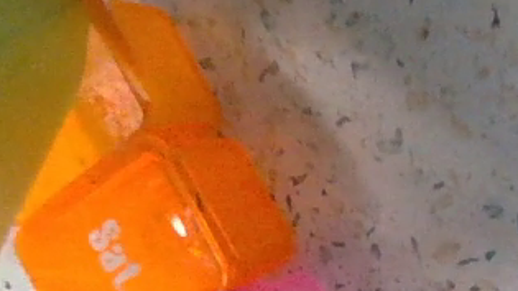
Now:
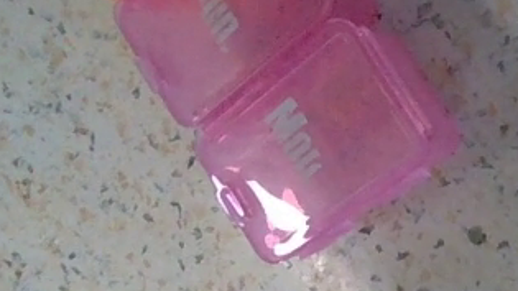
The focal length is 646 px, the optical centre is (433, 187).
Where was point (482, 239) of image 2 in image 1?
out of view
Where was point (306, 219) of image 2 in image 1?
out of view
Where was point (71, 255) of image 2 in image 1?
out of view
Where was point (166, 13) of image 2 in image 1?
out of view
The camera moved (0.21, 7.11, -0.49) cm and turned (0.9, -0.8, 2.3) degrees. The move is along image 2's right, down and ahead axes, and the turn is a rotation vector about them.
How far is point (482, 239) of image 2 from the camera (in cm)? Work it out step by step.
Same point in image 1: out of view, so can't triangulate
Depth ≈ 12.4 cm
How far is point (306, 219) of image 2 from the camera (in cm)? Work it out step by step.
Same point in image 1: out of view, so can't triangulate
Depth ≈ 11.0 cm
